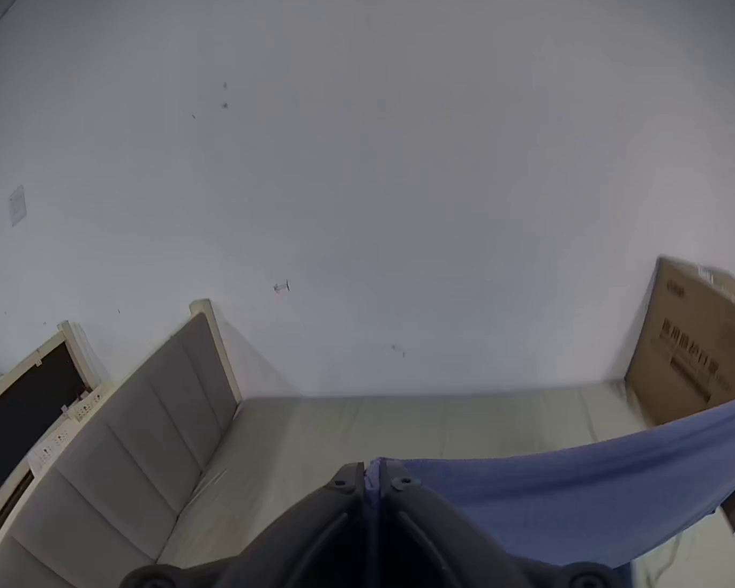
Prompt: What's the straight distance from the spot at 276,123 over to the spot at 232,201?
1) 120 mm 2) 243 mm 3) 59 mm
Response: 2

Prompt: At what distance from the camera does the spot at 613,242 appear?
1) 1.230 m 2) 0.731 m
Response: 2

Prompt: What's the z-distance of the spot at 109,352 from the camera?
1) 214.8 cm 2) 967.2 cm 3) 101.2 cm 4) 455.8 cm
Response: 3

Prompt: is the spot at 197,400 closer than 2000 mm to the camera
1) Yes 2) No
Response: 1

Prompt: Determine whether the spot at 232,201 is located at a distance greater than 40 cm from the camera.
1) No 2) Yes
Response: 2

